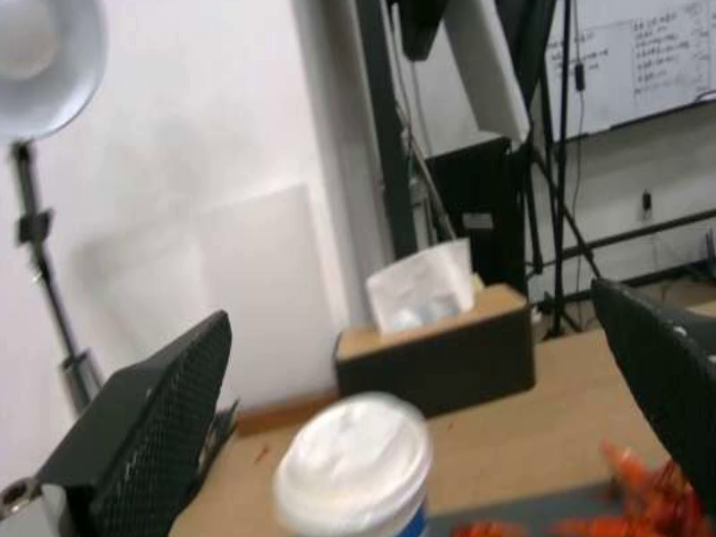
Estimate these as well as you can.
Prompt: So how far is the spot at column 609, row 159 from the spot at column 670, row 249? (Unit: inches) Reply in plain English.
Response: Taking depth into account, the spot at column 609, row 159 and the spot at column 670, row 249 are 21.4 inches apart.

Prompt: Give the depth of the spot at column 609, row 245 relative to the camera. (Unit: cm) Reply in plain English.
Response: The camera sees the spot at column 609, row 245 at a depth of 239.9 centimeters.

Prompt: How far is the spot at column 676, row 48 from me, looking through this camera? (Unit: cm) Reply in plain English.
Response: The distance from the camera to the spot at column 676, row 48 is 213.3 centimeters.

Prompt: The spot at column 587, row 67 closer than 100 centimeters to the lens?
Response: No

